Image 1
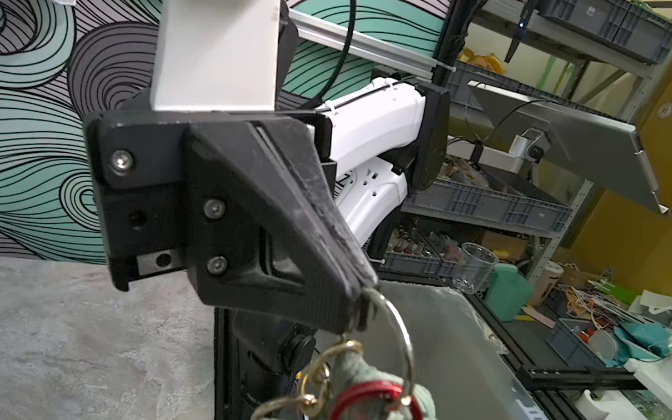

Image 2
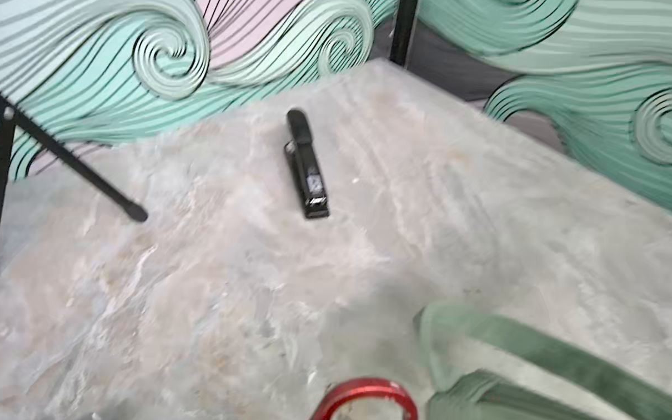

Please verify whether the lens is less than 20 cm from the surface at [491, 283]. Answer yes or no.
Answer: No
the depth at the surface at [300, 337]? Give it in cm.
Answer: 35.0 cm
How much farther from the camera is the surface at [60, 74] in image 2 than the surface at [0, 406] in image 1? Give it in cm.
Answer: 10.8 cm
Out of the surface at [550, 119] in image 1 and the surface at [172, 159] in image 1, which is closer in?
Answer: The surface at [172, 159] in image 1
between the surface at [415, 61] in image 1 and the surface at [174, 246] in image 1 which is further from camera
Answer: The surface at [415, 61] in image 1
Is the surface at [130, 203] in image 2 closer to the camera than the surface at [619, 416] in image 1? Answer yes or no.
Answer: Yes
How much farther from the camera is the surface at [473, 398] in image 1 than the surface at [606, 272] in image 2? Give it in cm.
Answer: 13.5 cm
